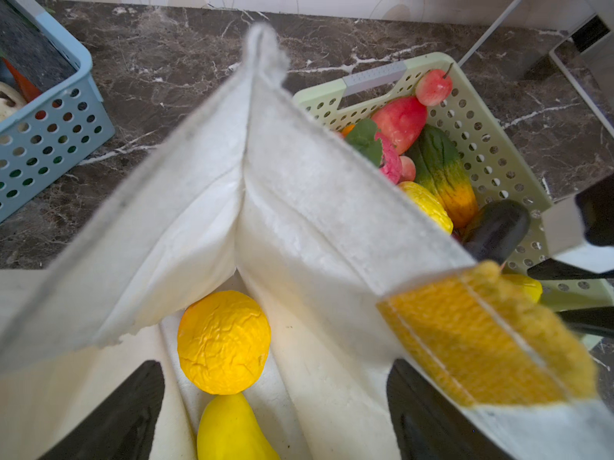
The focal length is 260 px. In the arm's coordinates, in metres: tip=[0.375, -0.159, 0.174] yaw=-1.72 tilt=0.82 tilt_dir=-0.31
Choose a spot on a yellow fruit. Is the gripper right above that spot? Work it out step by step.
Yellow fruit: at (231, 430)
Going straight down, the gripper lands at: (247, 354)
Offset right in the picture ≈ -0.008 m
Offset up in the picture ≈ -0.050 m
Picture right, in the arm's axes = (cos(yaw), sin(yaw)) = (cos(-1.72), sin(-1.72)) = (-0.149, -0.989)
Picture up, in the arm's axes = (-sin(yaw), cos(yaw)) = (0.989, -0.149)
Move = offset right × picture right + offset up × picture up = -0.008 × (-0.149, -0.989) + (-0.050) × (0.989, -0.149) = (-0.048, 0.015) m
Target = tip + move = (0.375, -0.159) + (-0.048, 0.015) = (0.327, -0.144) m
Distance to move = √((-0.048)² + 0.015²) = 0.050 m
Lined up (within 0.02 m)? 0.050 ≥ 0.02, so no
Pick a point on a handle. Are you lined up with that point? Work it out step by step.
Handle: at (482, 338)
Going straight down, the gripper lands at: (247, 354)
Offset right in the picture ≈ 0.042 m
Offset up in the picture ≈ 0.014 m
Picture right, in the arm's axes = (cos(yaw), sin(yaw)) = (cos(-1.72), sin(-1.72)) = (-0.149, -0.989)
Picture up, in the arm's axes = (-sin(yaw), cos(yaw)) = (0.989, -0.149)
Move = offset right × picture right + offset up × picture up = 0.042 × (-0.149, -0.989) + 0.014 × (0.989, -0.149) = (0.008, -0.044) m
Target = tip + move = (0.375, -0.159) + (0.008, -0.044) = (0.383, -0.203) m
Distance to move = √(0.008² + (-0.044)²) = 0.045 m
Lined up (within 0.02 m)? 0.045 ≥ 0.02, so no
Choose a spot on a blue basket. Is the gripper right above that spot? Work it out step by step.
Blue basket: at (9, 159)
Going straight down, the gripper lands at: (247, 354)
Offset right in the picture ≈ -0.191 m
Offset up in the picture ≈ 0.134 m
Picture right, in the arm's axes = (cos(yaw), sin(yaw)) = (cos(-1.72), sin(-1.72)) = (-0.149, -0.989)
Picture up, in the arm's axes = (-sin(yaw), cos(yaw)) = (0.989, -0.149)
Move = offset right × picture right + offset up × picture up = -0.191 × (-0.149, -0.989) + 0.134 × (0.989, -0.149) = (0.161, 0.169) m
Target = tip + move = (0.375, -0.159) + (0.161, 0.169) = (0.536, 0.010) m
Distance to move = √(0.161² + 0.169²) = 0.233 m
Lined up (within 0.02 m)? 0.233 ≥ 0.02, so no
